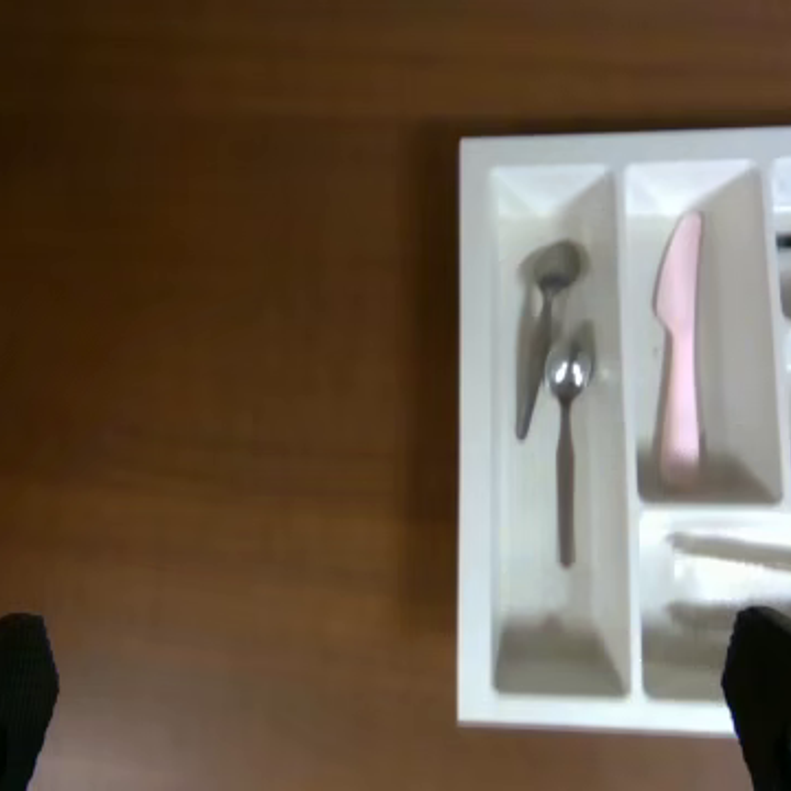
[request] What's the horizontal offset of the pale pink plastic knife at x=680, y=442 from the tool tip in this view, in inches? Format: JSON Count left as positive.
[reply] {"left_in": -6.7}
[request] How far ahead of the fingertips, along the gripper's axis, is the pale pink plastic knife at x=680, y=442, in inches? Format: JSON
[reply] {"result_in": 11.9}
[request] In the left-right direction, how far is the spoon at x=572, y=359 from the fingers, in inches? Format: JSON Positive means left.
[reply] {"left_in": -4.2}
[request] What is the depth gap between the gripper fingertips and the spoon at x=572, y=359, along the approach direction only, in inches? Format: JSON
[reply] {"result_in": 12.7}
